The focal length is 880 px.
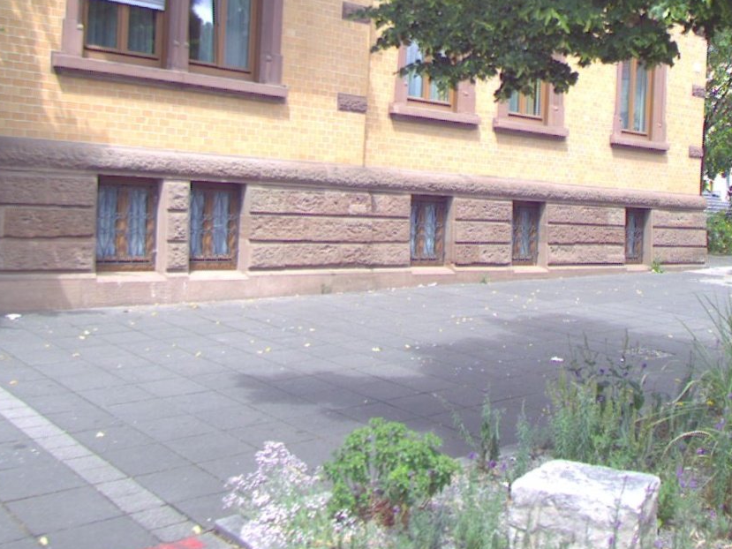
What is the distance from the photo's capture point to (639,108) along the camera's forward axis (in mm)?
15060

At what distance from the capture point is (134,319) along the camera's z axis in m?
8.03

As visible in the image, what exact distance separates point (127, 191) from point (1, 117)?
4.70 ft

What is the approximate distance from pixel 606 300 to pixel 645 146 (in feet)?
15.9

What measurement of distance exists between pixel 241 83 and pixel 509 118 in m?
4.45

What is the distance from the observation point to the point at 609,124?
45.9ft

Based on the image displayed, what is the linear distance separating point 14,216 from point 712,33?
6561 millimetres

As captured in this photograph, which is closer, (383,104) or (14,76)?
(14,76)

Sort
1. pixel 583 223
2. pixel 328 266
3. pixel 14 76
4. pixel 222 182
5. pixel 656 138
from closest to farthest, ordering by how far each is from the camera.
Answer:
pixel 14 76
pixel 222 182
pixel 328 266
pixel 583 223
pixel 656 138

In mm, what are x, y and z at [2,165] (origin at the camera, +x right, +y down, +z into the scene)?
(-3370, -977, 8174)

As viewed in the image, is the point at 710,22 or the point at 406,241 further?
the point at 406,241

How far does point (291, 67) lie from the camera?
10017 mm

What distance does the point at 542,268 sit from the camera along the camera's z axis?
13.0 meters

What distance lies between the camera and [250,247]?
32.2 ft

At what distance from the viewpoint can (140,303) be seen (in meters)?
8.96

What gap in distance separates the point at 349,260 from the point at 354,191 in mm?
819

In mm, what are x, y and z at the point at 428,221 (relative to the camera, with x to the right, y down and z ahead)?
(869, -700, 11969)

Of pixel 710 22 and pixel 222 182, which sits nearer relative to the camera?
pixel 710 22

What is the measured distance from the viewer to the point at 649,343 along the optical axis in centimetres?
825

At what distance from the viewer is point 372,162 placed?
1106 cm

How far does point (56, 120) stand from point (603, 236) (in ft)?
28.7

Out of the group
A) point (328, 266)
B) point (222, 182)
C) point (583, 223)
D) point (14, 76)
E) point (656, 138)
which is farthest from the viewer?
point (656, 138)

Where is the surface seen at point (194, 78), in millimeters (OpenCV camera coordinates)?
(-1815, -2013, 9239)
